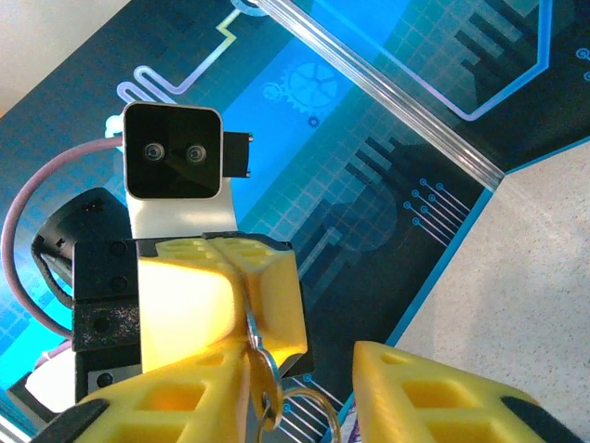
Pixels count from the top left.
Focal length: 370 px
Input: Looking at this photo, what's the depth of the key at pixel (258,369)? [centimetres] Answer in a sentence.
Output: The camera is separated from the key at pixel (258,369) by 8.7 centimetres.
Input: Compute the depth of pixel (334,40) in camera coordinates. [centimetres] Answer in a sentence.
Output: From where the picture was taken, pixel (334,40) is about 87.9 centimetres away.
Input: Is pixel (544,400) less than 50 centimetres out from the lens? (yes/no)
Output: yes
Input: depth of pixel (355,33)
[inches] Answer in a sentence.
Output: In this image, the depth of pixel (355,33) is roughly 32.8 inches.
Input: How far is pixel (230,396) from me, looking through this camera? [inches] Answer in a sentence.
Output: Measured from the camera, pixel (230,396) is 2.6 inches away.
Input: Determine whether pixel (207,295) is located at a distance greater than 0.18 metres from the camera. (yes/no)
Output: no
